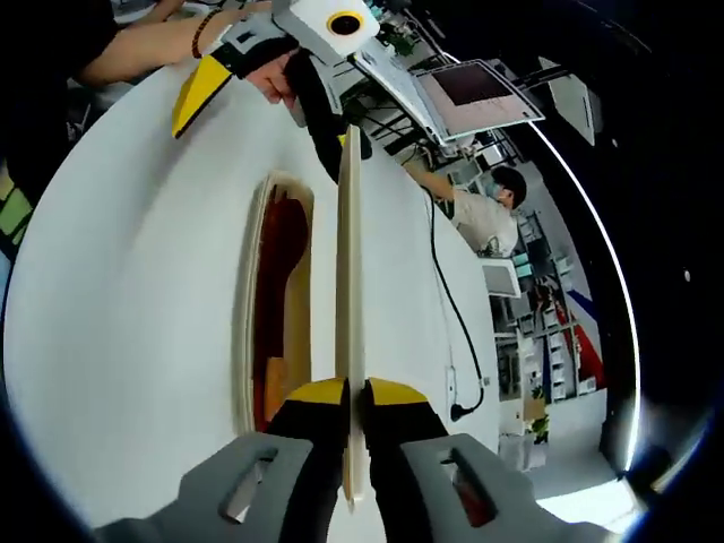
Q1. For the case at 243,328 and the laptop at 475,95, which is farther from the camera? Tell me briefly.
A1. The laptop lies farther out.

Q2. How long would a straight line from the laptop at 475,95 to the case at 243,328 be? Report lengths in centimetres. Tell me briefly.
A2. About 62.9 cm apart.

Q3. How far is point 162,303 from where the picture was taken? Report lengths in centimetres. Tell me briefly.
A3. 11.4 cm, roughly.

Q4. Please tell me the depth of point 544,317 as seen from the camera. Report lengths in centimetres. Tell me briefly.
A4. Depth: 340.8 cm.

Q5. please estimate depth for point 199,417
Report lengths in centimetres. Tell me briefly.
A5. The depth is 10.7 cm.

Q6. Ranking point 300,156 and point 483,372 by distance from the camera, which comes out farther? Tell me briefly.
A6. Point 483,372 is the farther one.

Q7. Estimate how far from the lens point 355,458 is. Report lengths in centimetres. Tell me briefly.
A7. Close to 9.2 cm.

